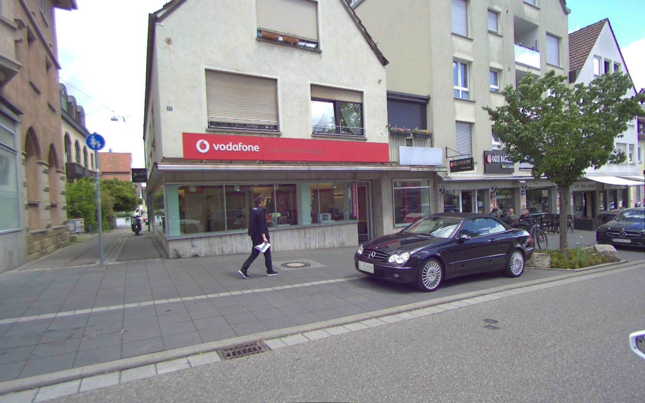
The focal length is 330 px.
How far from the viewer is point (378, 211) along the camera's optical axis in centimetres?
1298

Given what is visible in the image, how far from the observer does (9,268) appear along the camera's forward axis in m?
7.63

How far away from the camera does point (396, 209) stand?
1553 centimetres

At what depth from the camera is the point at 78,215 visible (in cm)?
2261

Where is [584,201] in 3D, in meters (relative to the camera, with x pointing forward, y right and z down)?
(22.60, 17.74, -0.14)

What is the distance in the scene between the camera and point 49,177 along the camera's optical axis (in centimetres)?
1341

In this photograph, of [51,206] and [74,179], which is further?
[74,179]

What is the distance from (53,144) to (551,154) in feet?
58.8

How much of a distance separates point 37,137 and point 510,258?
14863mm

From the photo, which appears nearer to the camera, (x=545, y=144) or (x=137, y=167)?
(x=545, y=144)

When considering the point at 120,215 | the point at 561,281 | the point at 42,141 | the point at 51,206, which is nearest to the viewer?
the point at 561,281

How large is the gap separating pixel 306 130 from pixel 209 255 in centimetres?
494

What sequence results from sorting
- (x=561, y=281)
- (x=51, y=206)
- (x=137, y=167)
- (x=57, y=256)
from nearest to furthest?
(x=561, y=281), (x=57, y=256), (x=51, y=206), (x=137, y=167)

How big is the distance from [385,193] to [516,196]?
8.91 meters

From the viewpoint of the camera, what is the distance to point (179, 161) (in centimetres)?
933

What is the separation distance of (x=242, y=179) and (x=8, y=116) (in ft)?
19.7

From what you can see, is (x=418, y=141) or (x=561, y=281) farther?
(x=418, y=141)

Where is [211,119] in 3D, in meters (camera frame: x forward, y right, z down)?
(9.76, -3.35, -2.40)

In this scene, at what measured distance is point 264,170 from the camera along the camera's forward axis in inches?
415

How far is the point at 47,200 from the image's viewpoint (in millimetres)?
12239

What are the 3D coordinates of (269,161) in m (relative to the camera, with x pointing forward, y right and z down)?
(10.63, -1.78, -1.31)

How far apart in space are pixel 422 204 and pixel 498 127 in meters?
4.95

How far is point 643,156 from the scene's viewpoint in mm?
34376
